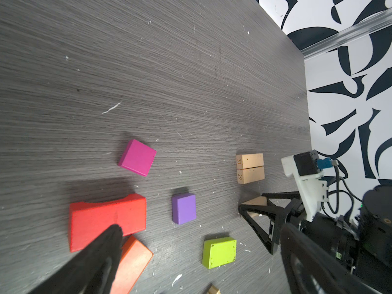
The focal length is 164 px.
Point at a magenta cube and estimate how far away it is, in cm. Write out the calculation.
Position in the image: (137, 157)
Opposite edges: (124, 151), (151, 163)
Span in the image = √((151 - 124)² + (163 - 151)²) = 30 px
Actual span ≈ 3.2 cm
Distance = focal length × actual span / span in the image = 164 × 3.2 / 30 = 17.5 cm
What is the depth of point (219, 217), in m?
0.272
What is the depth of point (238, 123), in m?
0.331
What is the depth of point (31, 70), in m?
0.142
